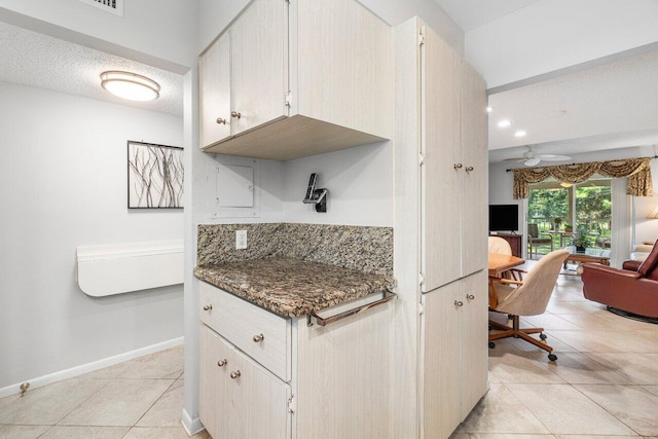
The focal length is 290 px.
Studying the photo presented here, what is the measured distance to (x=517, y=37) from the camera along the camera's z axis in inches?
70.2

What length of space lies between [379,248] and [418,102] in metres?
0.69

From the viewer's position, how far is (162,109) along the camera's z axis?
266 cm

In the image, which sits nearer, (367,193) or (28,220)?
(367,193)

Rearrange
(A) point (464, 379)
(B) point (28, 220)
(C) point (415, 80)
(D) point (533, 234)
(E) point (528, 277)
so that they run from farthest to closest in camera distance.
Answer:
(D) point (533, 234)
(E) point (528, 277)
(B) point (28, 220)
(A) point (464, 379)
(C) point (415, 80)

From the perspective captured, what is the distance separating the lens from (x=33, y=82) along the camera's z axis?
2.08m

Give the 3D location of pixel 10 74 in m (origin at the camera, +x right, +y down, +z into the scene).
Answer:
(-2.12, -0.97, 1.95)

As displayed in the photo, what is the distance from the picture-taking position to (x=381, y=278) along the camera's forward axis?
53.1 inches

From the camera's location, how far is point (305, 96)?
1052mm

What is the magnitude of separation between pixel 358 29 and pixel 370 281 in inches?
42.3

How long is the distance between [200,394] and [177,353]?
135 cm

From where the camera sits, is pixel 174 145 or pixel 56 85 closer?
pixel 56 85

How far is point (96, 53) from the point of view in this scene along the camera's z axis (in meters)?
1.76

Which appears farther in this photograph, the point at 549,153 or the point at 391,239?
the point at 549,153

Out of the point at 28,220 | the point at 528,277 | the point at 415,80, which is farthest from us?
the point at 528,277

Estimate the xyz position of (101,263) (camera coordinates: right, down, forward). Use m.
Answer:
(-1.81, 0.35, 2.33)

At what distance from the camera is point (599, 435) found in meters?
1.69

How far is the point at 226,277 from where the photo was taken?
135cm

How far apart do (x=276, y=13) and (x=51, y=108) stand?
7.22ft

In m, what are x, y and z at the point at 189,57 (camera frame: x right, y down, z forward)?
(-0.78, -0.91, 1.64)

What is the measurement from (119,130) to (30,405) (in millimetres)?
2103

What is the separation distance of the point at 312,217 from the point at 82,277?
75.4 inches

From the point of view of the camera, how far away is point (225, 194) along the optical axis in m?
1.76
